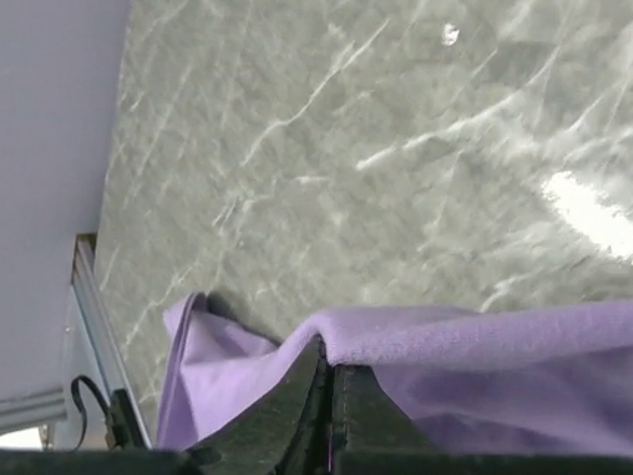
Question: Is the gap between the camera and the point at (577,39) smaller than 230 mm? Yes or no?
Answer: Yes.

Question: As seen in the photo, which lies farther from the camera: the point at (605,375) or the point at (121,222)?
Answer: The point at (121,222).

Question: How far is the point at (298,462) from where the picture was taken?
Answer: 72 mm.

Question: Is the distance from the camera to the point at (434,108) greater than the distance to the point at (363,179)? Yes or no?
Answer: No.

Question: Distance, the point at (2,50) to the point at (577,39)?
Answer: 485 mm.

